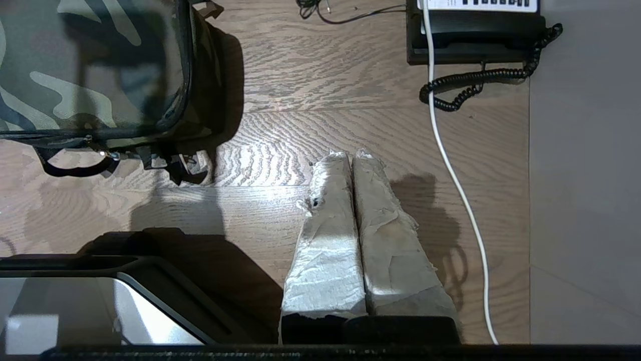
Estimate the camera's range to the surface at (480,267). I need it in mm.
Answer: 578 mm.
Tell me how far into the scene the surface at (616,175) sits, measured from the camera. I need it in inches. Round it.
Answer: 15 in.
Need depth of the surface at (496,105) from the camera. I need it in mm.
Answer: 564 mm.
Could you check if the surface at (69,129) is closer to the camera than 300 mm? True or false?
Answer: False.
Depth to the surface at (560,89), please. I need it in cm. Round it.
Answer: 48 cm.
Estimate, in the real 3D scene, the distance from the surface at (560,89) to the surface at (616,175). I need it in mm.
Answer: 161 mm.
